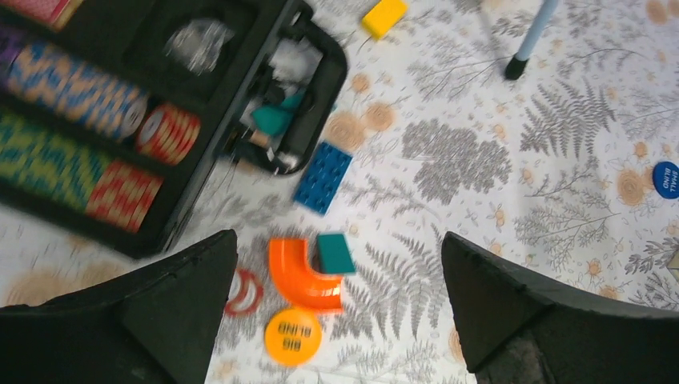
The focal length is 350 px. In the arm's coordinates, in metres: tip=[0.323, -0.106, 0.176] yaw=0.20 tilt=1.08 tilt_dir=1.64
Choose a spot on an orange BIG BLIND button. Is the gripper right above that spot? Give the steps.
Orange BIG BLIND button: pixel (293, 336)
Where the gripper would land: (293, 250)
Error right in the image ≈ 0.004 m
Error up in the image ≈ -0.072 m
Image right, in the arm's axes = (cos(yaw), sin(yaw)) = (cos(0.20), sin(0.20)) = (0.980, 0.199)
Image up, in the arm's axes = (-sin(yaw), cos(yaw)) = (-0.199, 0.980)
Move = error right * image right + error up * image up = 0.004 * (0.980, 0.199) + (-0.072) * (-0.199, 0.980) = (0.018, -0.070) m
Goal = tip + move = (0.323, -0.106) + (0.018, -0.070) = (0.341, -0.176) m
Distance to move = sqrt(0.018^2 + (-0.070)^2) = 0.072 m
Lined up (within 0.02 m)? 0.072 >= 0.02, so no
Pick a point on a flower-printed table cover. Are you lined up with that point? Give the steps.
Flower-printed table cover: pixel (510, 163)
Where the gripper would land: (293, 250)
Error right in the image ≈ 0.236 m
Error up in the image ≈ 0.099 m
Image right, in the arm's axes = (cos(yaw), sin(yaw)) = (cos(0.20), sin(0.20)) = (0.980, 0.199)
Image up, in the arm's axes = (-sin(yaw), cos(yaw)) = (-0.199, 0.980)
Move = error right * image right + error up * image up = 0.236 * (0.980, 0.199) + 0.099 * (-0.199, 0.980) = (0.212, 0.144) m
Goal = tip + move = (0.323, -0.106) + (0.212, 0.144) = (0.535, 0.038) m
Distance to move = sqrt(0.212^2 + 0.144^2) = 0.256 m
Lined up (within 0.02 m)? 0.256 >= 0.02, so no
